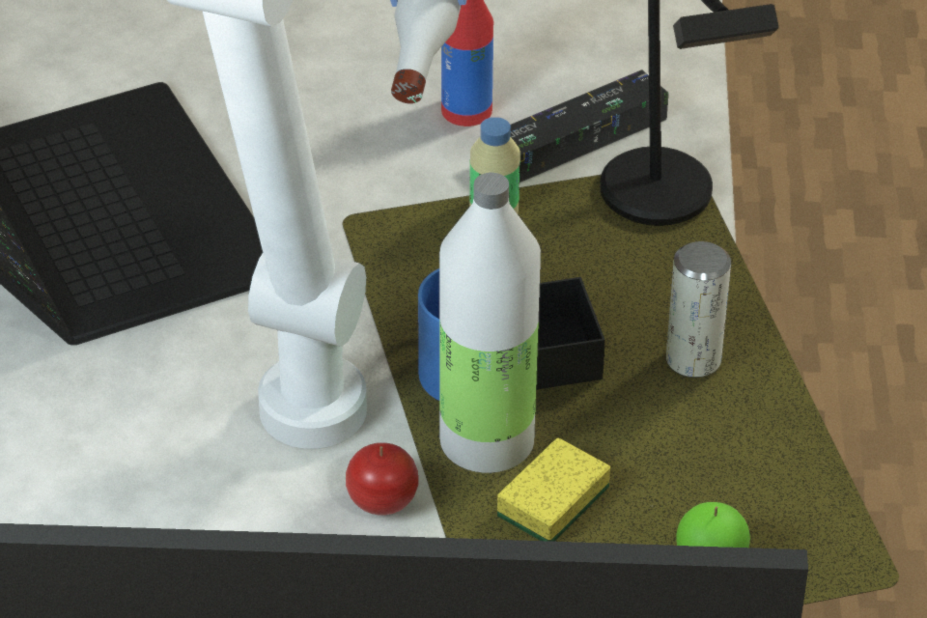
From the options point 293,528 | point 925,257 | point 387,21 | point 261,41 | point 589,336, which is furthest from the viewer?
point 925,257

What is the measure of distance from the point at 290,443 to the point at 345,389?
0.072 m

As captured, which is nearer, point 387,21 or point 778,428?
point 778,428

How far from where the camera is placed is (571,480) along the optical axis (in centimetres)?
236.1

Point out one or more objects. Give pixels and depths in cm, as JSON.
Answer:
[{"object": "box", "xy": [584, 124], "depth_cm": 272.2}, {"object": "sponge", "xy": [553, 491], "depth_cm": 235.2}]

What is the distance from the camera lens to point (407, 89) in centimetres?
243.6

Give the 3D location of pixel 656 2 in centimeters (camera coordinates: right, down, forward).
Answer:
(19.1, -30.3, 258.6)

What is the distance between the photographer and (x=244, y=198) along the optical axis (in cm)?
269.1

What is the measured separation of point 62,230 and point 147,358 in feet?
0.654

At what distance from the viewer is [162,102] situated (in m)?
2.786

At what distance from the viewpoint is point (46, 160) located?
8.901 ft

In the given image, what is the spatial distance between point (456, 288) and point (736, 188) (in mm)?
1715

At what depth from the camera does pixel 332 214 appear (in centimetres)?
267.3

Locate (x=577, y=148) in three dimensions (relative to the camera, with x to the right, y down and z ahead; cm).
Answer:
(12.0, -16.8, 273.1)

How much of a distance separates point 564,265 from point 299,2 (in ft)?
1.723

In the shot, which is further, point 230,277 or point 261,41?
point 230,277

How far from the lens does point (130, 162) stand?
8.901 feet

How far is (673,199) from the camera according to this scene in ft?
8.742
